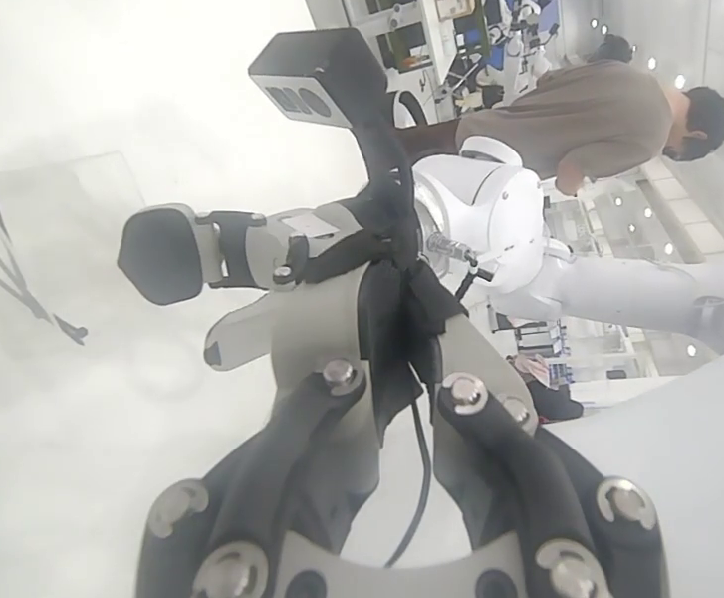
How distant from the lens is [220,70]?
1.570 feet

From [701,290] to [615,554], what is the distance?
57.5 cm

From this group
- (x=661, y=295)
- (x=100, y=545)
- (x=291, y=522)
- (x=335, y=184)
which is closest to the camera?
(x=291, y=522)

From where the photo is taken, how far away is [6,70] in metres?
0.294

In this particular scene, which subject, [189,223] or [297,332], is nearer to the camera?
[297,332]

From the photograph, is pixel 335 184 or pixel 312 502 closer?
pixel 312 502

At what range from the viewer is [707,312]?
1.613 feet

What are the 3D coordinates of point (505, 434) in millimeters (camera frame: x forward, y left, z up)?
(79, -27, -24)

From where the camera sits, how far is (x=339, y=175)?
0.710 meters

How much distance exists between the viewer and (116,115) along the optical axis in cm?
35.9

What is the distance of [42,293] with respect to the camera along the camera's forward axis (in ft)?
0.978

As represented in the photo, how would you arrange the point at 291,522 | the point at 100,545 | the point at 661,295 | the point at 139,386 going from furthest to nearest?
the point at 661,295 > the point at 139,386 > the point at 100,545 > the point at 291,522

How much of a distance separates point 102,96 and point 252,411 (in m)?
0.295

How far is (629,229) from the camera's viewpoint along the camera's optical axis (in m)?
5.250

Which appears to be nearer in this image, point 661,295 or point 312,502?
point 312,502

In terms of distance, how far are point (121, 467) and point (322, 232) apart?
0.219 metres

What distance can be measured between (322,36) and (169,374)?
0.927 feet

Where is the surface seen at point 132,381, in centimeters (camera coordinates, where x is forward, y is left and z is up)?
(34.6, 16.1, -5.7)

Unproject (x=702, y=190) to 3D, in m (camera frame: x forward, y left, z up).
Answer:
(5.170, -4.420, 1.403)

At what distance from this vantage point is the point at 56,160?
1.035ft

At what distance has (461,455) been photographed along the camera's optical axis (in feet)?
0.278

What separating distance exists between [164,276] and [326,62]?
0.487 ft

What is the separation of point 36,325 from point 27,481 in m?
0.088
